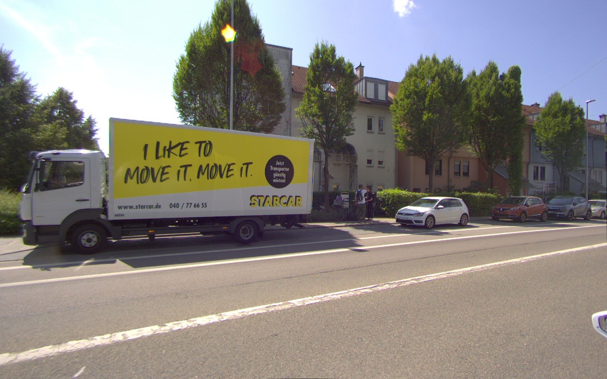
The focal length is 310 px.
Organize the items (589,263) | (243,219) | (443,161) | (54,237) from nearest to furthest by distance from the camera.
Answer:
1. (589,263)
2. (54,237)
3. (243,219)
4. (443,161)

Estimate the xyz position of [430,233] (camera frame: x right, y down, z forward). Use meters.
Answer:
(4.75, 1.53, 11.89)

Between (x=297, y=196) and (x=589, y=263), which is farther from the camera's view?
(x=297, y=196)

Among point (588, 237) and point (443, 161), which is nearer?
point (588, 237)

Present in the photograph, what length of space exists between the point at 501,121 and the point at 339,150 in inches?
501

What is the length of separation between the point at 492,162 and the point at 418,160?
5850 mm

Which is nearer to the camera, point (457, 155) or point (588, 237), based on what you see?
point (588, 237)

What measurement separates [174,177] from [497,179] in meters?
29.8

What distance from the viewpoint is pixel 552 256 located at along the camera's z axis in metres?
7.24

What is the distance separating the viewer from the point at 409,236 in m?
10.9

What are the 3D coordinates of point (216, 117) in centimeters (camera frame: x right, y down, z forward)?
(-395, -317, 1381)

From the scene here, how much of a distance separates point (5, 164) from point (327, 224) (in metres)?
20.5

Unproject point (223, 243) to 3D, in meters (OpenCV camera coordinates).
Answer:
(-2.52, 1.54, 9.56)

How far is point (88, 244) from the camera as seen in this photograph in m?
7.97

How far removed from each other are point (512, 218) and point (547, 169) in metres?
21.5

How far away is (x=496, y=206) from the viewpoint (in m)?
19.5

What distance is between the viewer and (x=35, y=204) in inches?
292

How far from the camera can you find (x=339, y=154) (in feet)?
83.2

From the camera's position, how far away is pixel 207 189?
925 cm

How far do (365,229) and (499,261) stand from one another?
6720mm

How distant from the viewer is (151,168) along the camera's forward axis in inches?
333

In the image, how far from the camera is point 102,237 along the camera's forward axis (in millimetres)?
8136

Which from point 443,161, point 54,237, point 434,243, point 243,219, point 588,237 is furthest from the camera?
point 443,161
